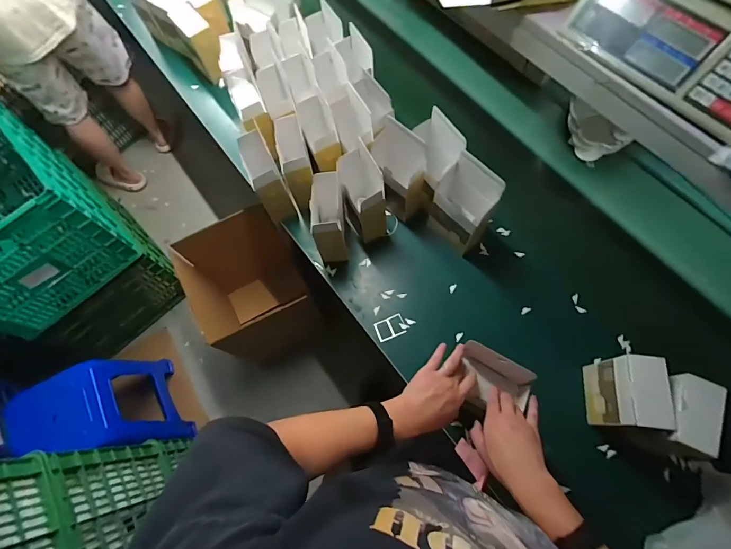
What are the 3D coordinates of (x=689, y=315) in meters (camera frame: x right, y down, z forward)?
(0.740, 0.094, 0.865)

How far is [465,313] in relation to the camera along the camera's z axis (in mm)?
878

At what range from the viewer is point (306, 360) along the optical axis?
151.5cm

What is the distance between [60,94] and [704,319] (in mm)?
2110

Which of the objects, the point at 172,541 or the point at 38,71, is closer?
the point at 172,541

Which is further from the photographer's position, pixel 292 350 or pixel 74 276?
pixel 292 350

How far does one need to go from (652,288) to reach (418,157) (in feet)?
2.122

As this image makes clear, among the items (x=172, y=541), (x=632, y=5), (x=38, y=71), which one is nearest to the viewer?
(x=172, y=541)

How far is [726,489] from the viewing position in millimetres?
703

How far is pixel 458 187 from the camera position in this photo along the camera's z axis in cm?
82.5

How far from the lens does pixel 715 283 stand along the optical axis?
1069 mm

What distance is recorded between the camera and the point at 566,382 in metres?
0.822

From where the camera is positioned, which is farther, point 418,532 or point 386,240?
point 386,240

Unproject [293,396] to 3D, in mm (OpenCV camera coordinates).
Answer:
(-285, 485, 1503)

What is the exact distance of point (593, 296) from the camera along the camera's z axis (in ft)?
2.816

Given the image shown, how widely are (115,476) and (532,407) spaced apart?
94.2 cm

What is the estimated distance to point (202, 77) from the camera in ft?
3.725

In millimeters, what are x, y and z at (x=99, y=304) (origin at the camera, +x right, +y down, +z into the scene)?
(-981, 110, 1396)

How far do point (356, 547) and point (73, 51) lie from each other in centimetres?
178.4

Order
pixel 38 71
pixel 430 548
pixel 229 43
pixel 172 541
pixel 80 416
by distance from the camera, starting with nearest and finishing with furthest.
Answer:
pixel 172 541 → pixel 430 548 → pixel 229 43 → pixel 80 416 → pixel 38 71

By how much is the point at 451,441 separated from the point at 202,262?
1085 millimetres

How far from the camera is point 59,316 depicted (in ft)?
4.134

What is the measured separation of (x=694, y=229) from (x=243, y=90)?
1.200m
